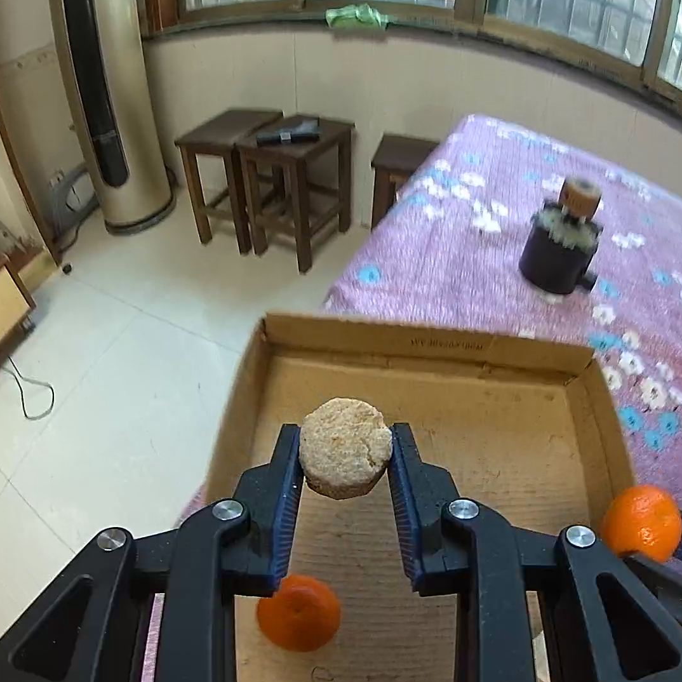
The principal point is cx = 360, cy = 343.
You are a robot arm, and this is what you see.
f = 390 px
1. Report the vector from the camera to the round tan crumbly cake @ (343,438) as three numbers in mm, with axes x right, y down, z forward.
0, 28, 102
